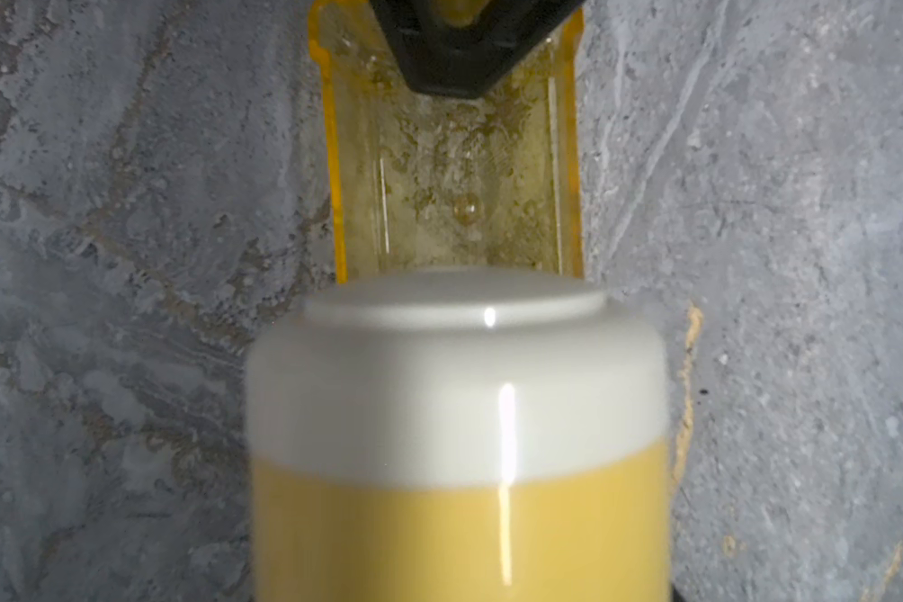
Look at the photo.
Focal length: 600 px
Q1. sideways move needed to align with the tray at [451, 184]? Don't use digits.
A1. Five millimetres to the left

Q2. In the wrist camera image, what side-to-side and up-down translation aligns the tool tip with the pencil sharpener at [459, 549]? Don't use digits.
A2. Two millimetres to the left, thirty-seven millimetres up

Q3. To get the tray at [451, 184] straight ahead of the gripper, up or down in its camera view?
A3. Up

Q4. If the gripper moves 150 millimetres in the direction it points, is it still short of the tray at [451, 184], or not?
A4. No

